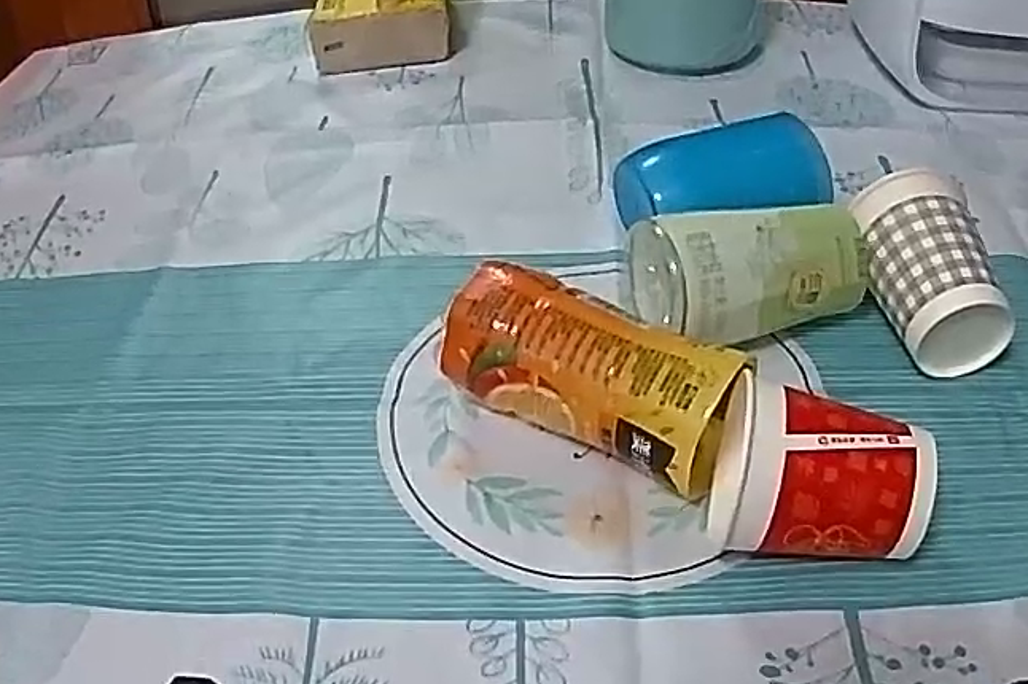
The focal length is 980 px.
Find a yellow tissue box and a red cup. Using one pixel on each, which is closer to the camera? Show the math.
Yellow tissue box: pixel (381, 10), depth ~ 66.3 cm
Red cup: pixel (813, 476), depth ~ 35.0 cm
Comparison: 35.0 < 66.3
Closer: red cup
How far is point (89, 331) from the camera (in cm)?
48.9
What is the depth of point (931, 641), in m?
0.361
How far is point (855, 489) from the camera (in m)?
0.351
